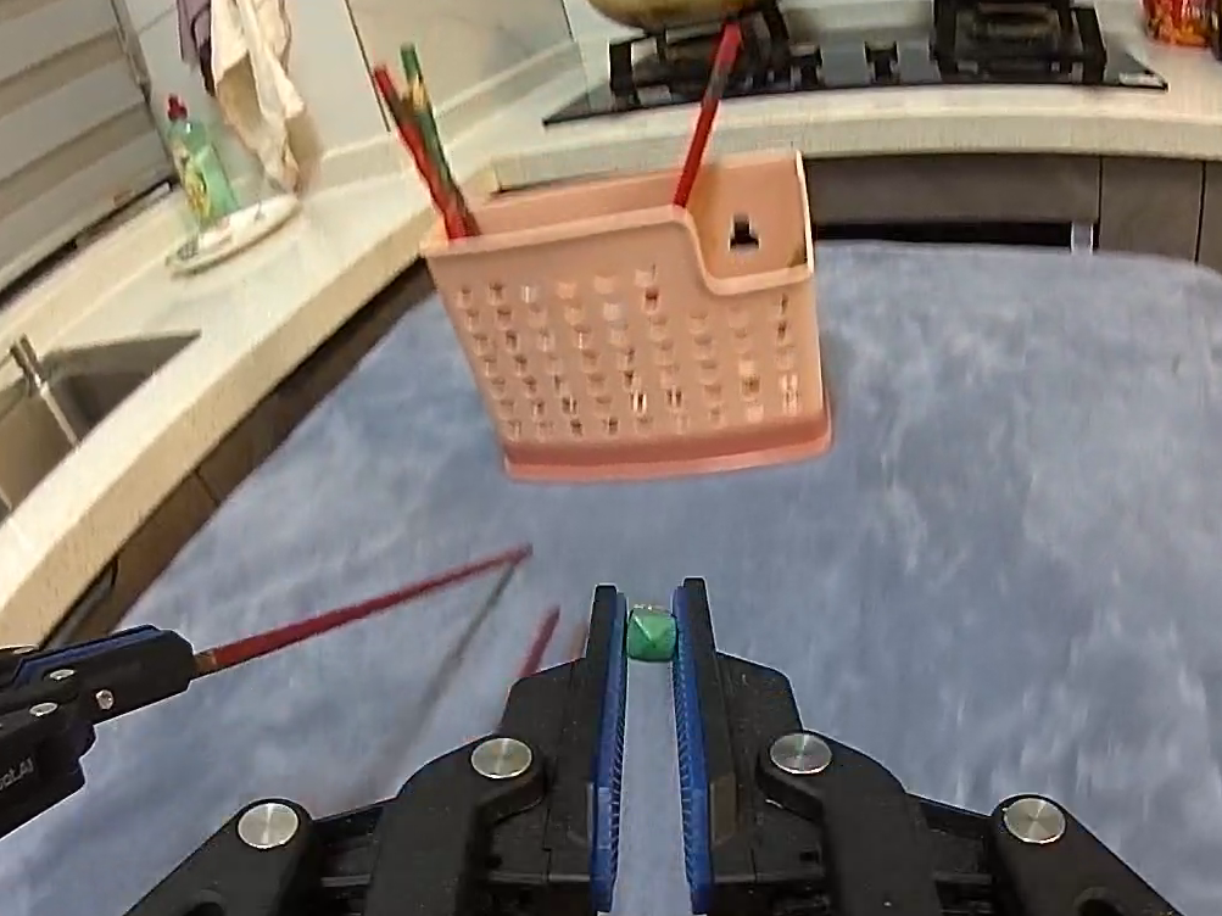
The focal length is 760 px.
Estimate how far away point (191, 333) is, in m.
0.622
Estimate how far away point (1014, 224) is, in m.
0.710
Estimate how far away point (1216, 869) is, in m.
0.172
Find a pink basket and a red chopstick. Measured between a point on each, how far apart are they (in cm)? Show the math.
Pink basket: pixel (631, 334), depth ≈ 36.0 cm
Red chopstick: pixel (732, 31), depth ≈ 32.9 cm
Offset across the image ≈ 15.5 cm
Depth offset = 36.0 − 32.9 = 3.1 cm
Distance = √(offset across the image² + depth offset²) = √(15.5² + 3.1²) = 15.8 cm
